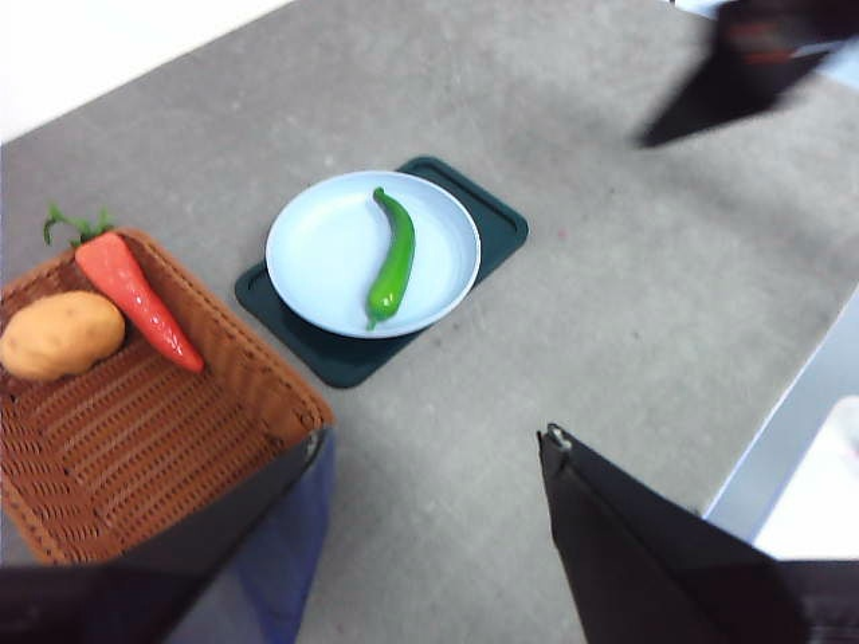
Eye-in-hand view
Q1. Now determine: the wicker basket at pixel 121,448 or the green pepper at pixel 385,294, which is farther from the camera?
A1. the green pepper

Q2. the plate at pixel 329,238 how wide
A2. 20.6 cm

